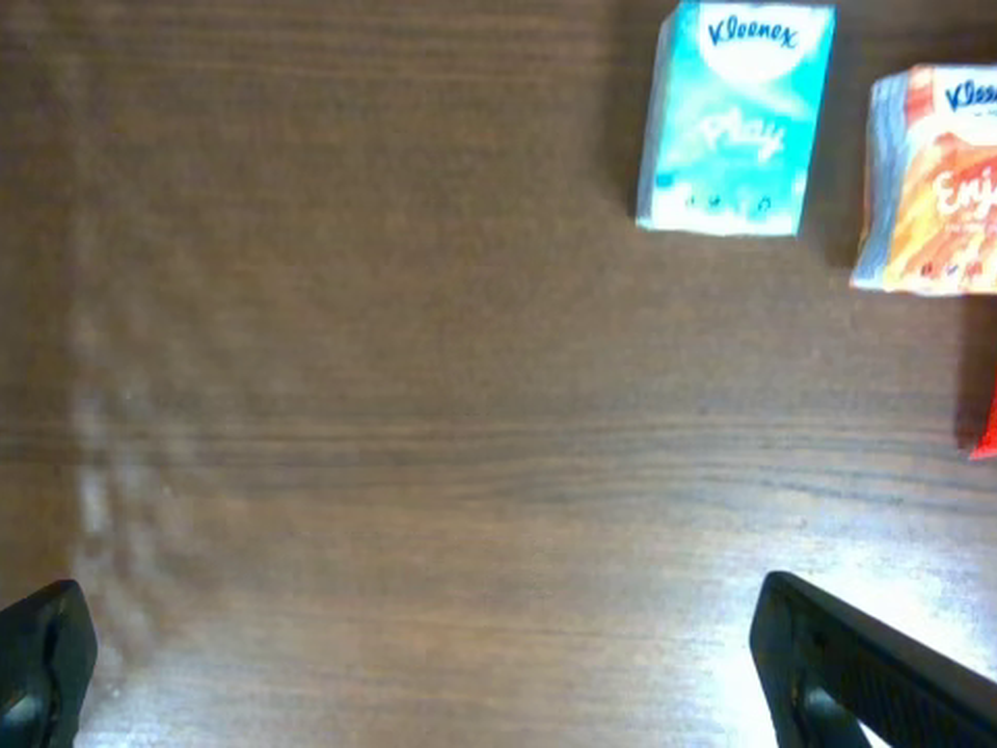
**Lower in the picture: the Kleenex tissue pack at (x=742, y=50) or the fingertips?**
The fingertips are lower in the picture.

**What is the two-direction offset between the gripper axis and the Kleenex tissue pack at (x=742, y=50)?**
It's 4.2 inches right and 2.8 inches up.

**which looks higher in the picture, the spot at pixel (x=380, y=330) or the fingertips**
The spot at pixel (x=380, y=330) is higher in the picture.

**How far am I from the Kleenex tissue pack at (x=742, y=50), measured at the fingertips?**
Around 8.7 inches, I'd say.

